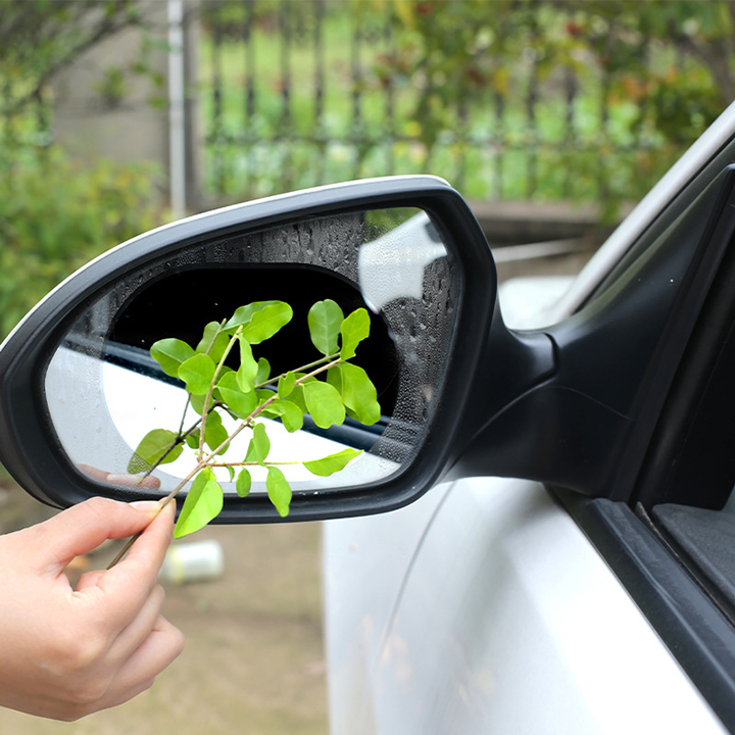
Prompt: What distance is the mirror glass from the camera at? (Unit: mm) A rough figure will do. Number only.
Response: 539

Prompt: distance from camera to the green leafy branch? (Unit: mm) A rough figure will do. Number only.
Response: 509

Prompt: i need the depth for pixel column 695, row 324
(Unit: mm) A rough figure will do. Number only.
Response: 540

